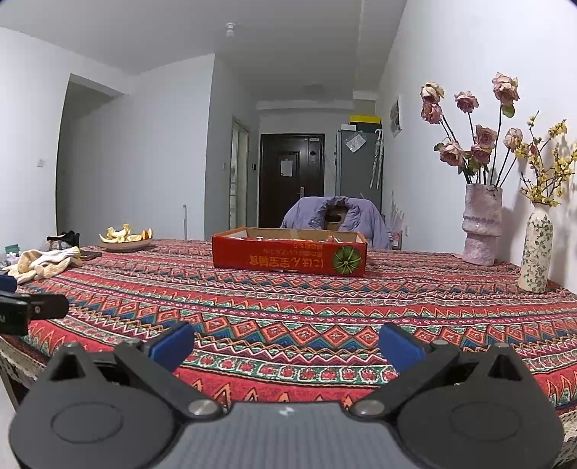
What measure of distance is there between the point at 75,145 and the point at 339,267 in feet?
14.856

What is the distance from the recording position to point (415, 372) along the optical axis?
0.217ft

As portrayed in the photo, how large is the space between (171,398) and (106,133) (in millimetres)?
4259

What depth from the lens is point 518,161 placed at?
633mm

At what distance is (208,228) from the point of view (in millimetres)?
3249

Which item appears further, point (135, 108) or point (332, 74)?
point (332, 74)

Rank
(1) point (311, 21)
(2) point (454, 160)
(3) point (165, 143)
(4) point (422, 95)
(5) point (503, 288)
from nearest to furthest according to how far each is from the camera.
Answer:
(5) point (503, 288) → (2) point (454, 160) → (4) point (422, 95) → (1) point (311, 21) → (3) point (165, 143)

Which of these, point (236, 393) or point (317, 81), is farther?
point (317, 81)

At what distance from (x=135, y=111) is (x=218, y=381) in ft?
12.745

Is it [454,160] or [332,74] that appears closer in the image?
[454,160]

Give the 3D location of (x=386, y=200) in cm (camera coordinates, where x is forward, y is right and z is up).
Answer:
(297.5, 107.5, 38.8)

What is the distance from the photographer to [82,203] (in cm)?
334.5

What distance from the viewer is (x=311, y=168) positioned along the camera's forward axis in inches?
200.29

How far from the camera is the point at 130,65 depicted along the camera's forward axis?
9.277ft

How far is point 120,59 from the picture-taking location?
2.619 metres

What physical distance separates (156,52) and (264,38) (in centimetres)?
133.3

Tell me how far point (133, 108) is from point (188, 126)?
3.176ft

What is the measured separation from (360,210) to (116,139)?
11.023 feet

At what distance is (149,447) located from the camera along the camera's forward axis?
3.6cm

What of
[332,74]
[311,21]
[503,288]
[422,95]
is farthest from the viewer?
[332,74]

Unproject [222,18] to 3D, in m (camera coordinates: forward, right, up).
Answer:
(2.191, -0.651, 2.203)

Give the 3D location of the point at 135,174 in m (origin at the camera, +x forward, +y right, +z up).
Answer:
(3.174, -1.927, 0.786)

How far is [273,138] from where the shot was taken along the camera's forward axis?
16.757 feet
